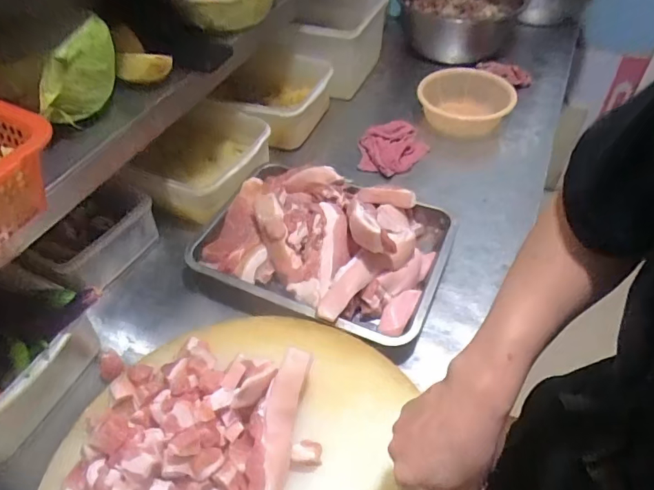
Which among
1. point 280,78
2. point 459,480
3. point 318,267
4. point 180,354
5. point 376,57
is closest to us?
point 459,480

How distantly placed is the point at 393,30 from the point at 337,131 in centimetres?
28.7

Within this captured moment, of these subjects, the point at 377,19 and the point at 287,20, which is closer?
the point at 287,20

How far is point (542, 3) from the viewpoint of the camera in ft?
4.119

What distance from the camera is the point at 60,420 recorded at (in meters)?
0.584

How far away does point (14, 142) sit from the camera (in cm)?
43.9

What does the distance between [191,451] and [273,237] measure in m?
0.301

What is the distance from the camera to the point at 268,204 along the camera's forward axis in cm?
69.2

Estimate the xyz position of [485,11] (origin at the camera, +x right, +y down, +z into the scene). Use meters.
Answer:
(0.393, -0.580, 1.173)

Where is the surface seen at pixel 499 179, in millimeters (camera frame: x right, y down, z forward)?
(369, -140, 1009)

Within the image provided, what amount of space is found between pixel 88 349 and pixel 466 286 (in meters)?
0.523

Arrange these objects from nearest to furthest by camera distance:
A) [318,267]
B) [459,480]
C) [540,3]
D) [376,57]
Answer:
1. [459,480]
2. [318,267]
3. [376,57]
4. [540,3]

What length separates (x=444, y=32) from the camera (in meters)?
1.143

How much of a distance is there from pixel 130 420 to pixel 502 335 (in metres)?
0.393

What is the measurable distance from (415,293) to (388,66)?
2.161 ft

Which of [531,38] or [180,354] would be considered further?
[531,38]

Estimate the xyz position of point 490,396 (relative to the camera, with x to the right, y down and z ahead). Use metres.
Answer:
(0.121, 0.112, 0.350)

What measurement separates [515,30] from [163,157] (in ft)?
3.227

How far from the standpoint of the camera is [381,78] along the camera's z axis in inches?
43.89

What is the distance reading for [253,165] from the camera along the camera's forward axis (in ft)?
2.535

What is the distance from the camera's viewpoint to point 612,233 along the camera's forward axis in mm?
356

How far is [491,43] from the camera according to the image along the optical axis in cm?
122.2

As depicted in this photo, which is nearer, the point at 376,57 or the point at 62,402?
the point at 62,402
